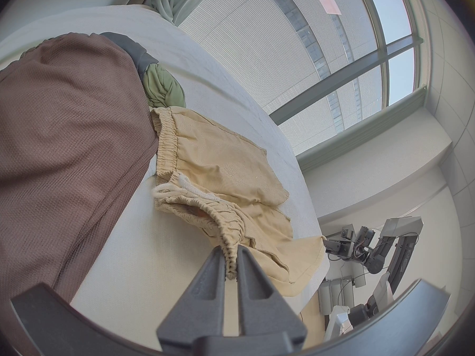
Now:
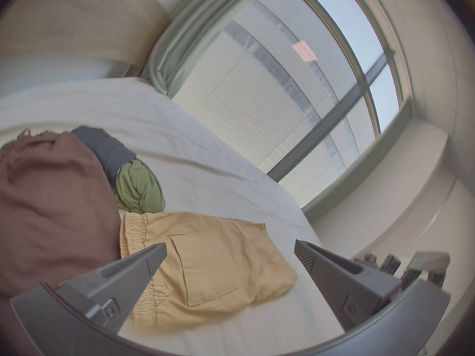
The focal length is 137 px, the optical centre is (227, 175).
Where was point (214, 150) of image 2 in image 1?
[222, 79]
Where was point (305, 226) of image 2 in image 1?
[297, 169]
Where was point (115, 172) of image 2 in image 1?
[144, 67]
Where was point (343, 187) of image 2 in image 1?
[338, 145]
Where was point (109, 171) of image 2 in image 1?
[139, 66]
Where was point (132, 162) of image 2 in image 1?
[158, 64]
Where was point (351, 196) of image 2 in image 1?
[344, 156]
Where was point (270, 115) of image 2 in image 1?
[280, 56]
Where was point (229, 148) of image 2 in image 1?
[234, 82]
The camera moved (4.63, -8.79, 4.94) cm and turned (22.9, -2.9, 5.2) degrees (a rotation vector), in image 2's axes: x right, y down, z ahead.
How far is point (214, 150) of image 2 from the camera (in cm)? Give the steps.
Same point in image 1: (222, 79)
Lens distortion: too large to triangulate
Estimated depth ≈ 77.2 cm
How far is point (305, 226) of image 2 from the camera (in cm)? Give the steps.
Same point in image 1: (297, 169)
Lens distortion: too large to triangulate
Estimated depth ≈ 102.7 cm
